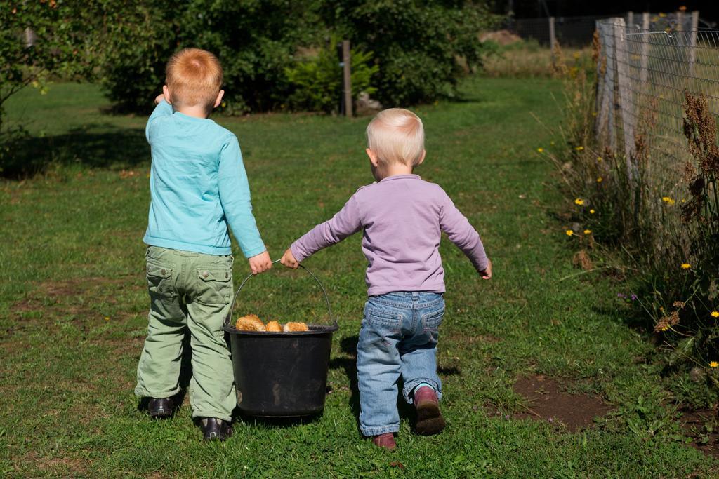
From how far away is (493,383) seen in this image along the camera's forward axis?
450 centimetres

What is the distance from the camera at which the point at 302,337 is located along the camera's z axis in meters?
3.71

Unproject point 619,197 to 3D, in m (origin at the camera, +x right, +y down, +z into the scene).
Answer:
(2.08, -0.34, 6.54)

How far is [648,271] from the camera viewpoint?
561cm

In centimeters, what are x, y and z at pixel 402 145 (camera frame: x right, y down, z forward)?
(20, -43, 374)

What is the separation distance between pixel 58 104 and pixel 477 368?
63.2 ft

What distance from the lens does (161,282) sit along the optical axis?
379cm

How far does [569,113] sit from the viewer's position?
32.4ft

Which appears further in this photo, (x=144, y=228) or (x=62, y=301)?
(x=144, y=228)

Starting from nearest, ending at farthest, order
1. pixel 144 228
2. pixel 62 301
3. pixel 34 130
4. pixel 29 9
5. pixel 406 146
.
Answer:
pixel 406 146
pixel 62 301
pixel 144 228
pixel 29 9
pixel 34 130

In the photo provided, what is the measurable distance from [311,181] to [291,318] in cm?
517

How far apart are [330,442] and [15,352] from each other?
7.59ft

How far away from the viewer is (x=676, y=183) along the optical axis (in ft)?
17.5

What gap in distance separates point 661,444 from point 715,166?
4.77ft

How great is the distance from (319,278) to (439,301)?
9.08 feet

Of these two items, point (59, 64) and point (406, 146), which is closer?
point (406, 146)

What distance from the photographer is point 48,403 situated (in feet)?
14.1

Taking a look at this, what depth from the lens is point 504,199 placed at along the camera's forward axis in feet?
30.3

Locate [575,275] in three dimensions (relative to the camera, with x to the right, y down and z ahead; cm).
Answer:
(166, 28, 629)

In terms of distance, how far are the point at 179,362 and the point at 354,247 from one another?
11.3ft

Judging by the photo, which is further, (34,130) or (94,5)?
(34,130)

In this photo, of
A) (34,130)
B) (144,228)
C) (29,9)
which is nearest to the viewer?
(144,228)

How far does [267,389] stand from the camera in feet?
12.4
